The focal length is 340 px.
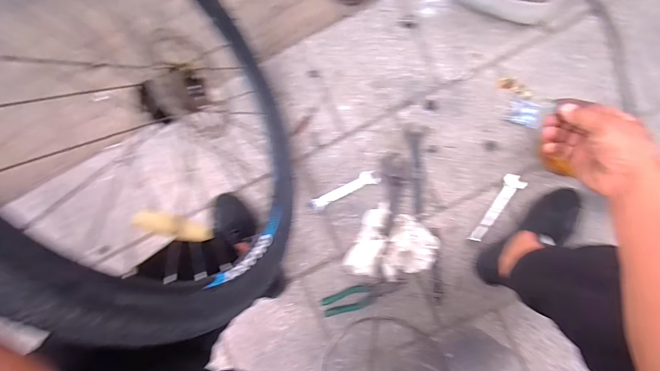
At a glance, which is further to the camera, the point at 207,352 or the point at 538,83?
the point at 538,83

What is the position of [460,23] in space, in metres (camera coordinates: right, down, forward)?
(0.290, -0.360, 0.744)

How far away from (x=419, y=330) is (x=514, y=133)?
0.491 metres

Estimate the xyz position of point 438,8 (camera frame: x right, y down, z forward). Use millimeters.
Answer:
(240, -389, 740)

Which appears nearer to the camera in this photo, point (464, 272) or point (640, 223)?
point (640, 223)

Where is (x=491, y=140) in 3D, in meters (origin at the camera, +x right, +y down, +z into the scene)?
(0.360, -0.099, 0.741)

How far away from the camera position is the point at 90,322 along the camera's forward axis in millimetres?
306

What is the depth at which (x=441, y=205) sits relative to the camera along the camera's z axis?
763 millimetres

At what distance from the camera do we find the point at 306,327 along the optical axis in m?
0.814

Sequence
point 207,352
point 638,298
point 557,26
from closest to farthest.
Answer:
1. point 638,298
2. point 207,352
3. point 557,26

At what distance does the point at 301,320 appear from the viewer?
0.818 m

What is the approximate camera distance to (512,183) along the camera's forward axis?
738mm

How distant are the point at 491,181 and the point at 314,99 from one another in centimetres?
44.3

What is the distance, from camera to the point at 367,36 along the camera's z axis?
78.2cm

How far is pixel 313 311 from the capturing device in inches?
32.04

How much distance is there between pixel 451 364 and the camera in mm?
766

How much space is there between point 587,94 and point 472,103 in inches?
9.07

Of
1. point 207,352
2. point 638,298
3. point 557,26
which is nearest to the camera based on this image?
point 638,298

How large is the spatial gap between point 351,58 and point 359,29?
0.067m

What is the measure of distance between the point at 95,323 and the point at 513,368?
2.626 feet

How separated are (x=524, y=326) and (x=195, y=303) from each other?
27.42 inches

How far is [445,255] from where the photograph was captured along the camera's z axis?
77.5cm

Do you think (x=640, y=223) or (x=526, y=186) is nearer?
(x=640, y=223)
